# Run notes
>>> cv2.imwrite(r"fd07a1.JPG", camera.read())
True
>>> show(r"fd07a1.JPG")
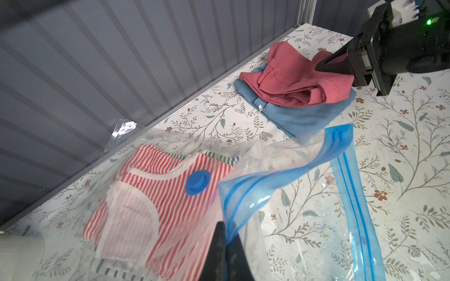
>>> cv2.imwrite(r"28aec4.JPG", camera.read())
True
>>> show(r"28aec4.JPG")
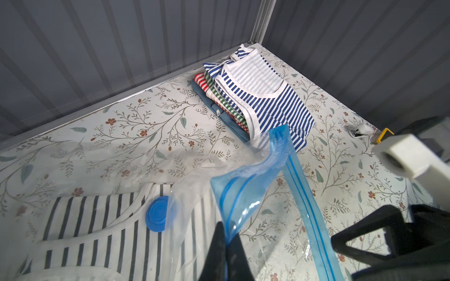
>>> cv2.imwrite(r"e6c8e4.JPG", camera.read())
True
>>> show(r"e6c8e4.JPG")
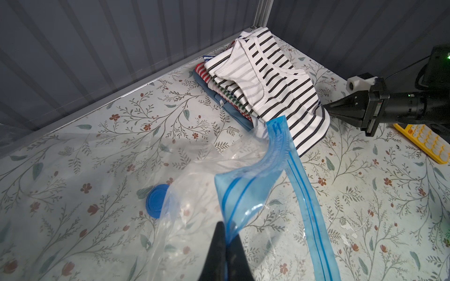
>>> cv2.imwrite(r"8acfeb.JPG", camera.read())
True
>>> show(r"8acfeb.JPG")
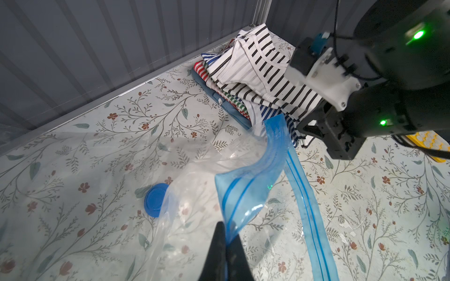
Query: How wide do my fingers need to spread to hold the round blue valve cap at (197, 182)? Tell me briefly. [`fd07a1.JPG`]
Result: Probably around 38 mm.
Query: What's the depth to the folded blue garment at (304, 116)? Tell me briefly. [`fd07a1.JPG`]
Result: Its depth is about 350 mm.
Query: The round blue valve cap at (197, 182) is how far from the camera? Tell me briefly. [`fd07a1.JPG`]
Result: About 299 mm.
